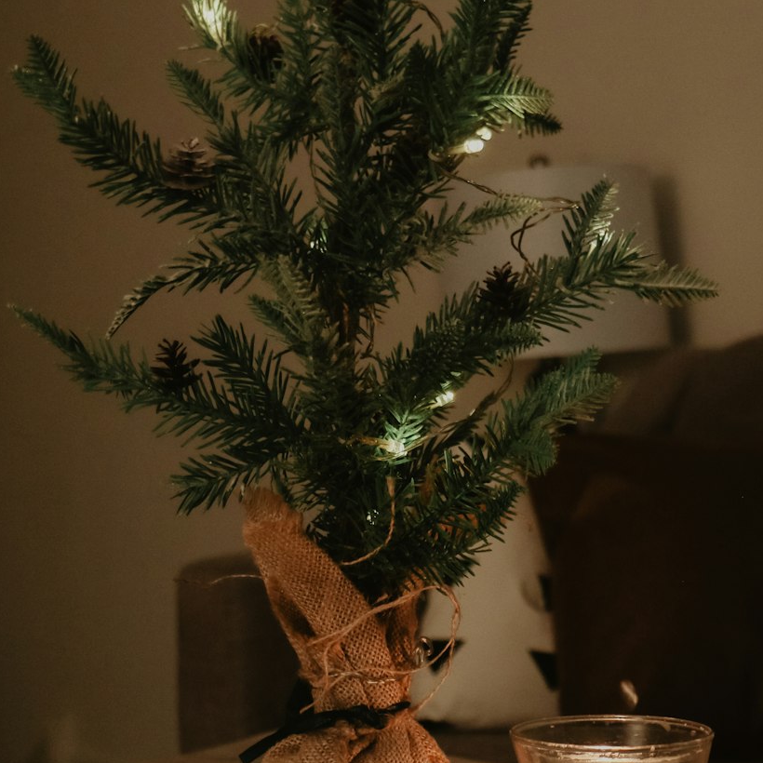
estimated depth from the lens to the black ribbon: 1.034 m
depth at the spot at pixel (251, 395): 1.042 m
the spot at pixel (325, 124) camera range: 1.030 m
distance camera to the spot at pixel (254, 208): 1.020 m
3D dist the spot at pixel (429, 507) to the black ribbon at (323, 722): 0.119 m
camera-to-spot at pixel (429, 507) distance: 1.032 m
